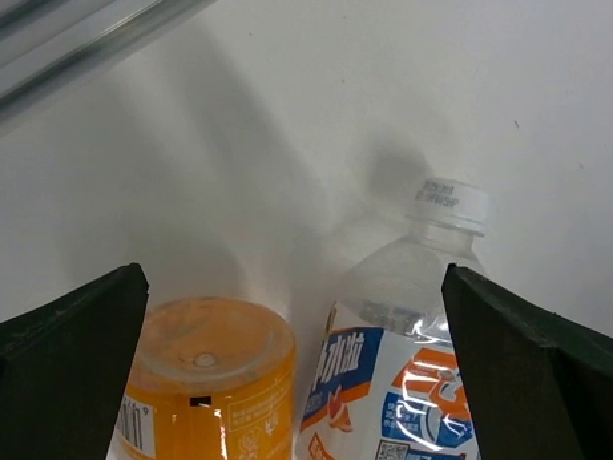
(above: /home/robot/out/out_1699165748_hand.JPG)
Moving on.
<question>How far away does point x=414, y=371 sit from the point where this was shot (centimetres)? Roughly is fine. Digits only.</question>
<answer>18</answer>
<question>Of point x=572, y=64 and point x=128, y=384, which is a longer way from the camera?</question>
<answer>point x=572, y=64</answer>
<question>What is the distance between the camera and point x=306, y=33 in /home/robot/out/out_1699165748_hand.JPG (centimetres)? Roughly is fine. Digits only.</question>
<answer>23</answer>
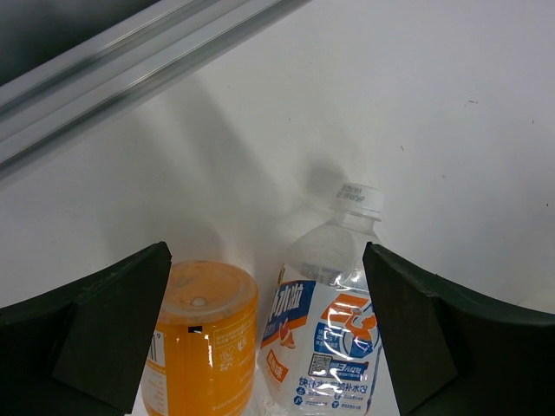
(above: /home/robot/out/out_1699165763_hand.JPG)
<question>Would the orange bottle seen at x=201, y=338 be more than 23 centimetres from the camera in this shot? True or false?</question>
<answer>False</answer>
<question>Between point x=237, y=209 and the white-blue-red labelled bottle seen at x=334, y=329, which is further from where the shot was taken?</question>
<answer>point x=237, y=209</answer>
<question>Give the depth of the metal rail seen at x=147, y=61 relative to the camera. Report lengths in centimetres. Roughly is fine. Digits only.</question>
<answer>22</answer>
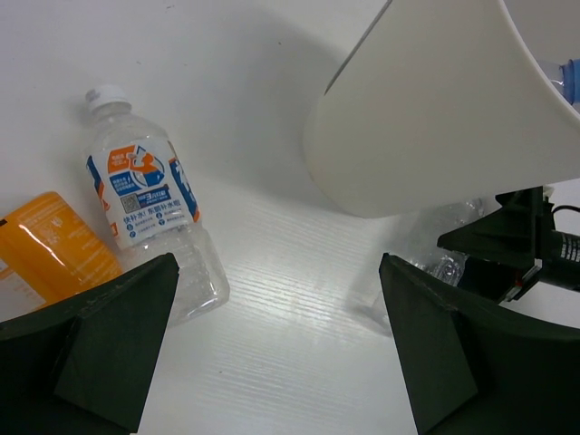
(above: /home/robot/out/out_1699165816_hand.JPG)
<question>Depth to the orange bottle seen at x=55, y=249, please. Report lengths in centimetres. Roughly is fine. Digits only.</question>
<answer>22</answer>
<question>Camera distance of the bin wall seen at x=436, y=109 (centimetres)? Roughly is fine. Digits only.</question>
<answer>20</answer>
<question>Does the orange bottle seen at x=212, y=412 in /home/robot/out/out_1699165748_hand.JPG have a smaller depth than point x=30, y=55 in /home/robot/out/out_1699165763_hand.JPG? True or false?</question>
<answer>True</answer>
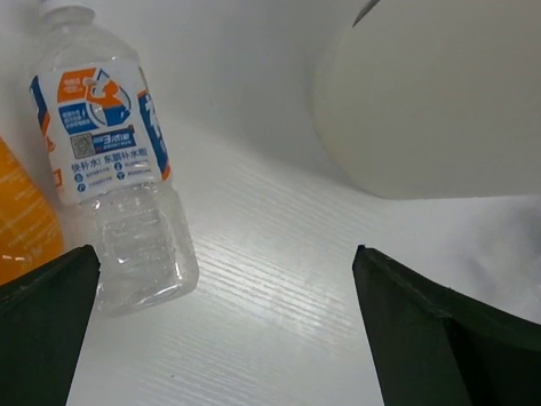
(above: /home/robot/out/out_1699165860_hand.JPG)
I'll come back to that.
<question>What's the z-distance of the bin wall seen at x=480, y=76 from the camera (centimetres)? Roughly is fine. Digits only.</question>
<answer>20</answer>
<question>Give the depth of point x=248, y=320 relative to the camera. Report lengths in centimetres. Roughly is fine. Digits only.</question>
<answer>32</answer>
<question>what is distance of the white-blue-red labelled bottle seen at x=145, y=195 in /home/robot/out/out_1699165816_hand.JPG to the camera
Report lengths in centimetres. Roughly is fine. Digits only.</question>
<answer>25</answer>
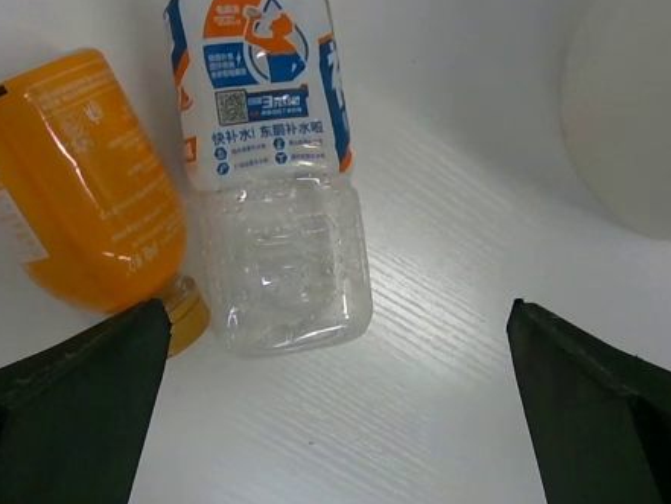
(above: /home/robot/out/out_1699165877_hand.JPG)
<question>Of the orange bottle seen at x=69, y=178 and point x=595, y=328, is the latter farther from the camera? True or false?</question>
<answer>True</answer>
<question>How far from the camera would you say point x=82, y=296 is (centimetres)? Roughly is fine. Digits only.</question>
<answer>22</answer>
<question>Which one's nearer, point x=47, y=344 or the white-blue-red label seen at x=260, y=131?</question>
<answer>white-blue-red label seen at x=260, y=131</answer>
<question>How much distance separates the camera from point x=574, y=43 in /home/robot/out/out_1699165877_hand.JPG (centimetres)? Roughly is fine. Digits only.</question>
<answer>30</answer>
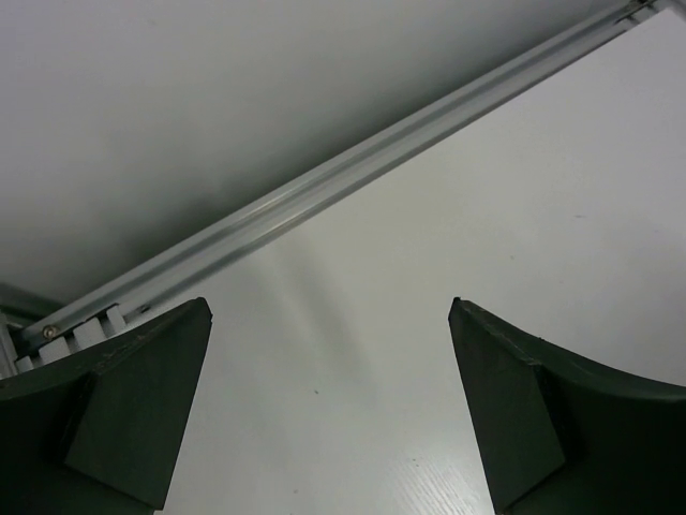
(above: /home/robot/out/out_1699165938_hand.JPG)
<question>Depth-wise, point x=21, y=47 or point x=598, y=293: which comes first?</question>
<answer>point x=21, y=47</answer>
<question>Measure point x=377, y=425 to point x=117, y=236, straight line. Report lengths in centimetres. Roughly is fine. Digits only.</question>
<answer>30</answer>
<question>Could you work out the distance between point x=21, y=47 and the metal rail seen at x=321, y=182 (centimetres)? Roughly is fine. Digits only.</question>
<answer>24</answer>
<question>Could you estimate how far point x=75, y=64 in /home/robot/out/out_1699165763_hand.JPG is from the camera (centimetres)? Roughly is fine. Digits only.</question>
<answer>24</answer>
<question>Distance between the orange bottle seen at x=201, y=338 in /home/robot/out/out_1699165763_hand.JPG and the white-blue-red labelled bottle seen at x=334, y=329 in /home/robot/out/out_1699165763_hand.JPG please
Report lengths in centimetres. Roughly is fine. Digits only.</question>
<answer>7</answer>
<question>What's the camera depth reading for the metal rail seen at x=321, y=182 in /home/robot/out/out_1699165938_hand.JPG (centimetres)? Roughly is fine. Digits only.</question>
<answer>41</answer>
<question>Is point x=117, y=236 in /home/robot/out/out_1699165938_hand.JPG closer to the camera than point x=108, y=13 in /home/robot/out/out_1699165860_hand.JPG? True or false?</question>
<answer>False</answer>
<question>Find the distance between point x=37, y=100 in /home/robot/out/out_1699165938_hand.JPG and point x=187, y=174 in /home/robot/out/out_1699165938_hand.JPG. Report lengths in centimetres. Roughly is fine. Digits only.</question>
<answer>14</answer>
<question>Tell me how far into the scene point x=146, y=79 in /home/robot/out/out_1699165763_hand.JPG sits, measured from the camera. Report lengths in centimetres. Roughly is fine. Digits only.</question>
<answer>22</answer>
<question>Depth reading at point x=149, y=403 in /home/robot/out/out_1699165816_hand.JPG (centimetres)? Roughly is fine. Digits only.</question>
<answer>28</answer>
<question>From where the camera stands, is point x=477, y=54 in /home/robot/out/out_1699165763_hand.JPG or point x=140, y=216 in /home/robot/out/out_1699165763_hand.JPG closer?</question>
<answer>point x=140, y=216 in /home/robot/out/out_1699165763_hand.JPG</answer>
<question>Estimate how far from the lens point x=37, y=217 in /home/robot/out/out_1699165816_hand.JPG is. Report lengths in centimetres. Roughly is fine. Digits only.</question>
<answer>22</answer>
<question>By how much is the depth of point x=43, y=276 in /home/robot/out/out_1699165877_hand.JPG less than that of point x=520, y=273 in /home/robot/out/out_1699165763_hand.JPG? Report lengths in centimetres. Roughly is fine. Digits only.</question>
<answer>8</answer>
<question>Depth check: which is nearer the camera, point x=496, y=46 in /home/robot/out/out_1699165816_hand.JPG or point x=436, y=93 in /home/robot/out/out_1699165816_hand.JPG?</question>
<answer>point x=496, y=46 in /home/robot/out/out_1699165816_hand.JPG</answer>
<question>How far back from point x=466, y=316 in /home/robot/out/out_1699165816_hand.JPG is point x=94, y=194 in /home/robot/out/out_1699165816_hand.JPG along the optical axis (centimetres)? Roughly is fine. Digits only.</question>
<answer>22</answer>
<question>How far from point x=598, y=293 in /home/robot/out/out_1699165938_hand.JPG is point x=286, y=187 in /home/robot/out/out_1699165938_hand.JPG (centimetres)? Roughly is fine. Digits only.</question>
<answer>29</answer>
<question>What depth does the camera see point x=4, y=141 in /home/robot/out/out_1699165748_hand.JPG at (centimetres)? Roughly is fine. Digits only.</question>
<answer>21</answer>
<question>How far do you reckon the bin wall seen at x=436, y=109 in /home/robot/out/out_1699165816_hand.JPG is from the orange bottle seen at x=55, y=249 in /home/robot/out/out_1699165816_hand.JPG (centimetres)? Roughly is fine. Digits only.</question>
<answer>25</answer>
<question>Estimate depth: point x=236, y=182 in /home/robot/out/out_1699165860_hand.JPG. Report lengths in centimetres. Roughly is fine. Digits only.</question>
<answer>32</answer>
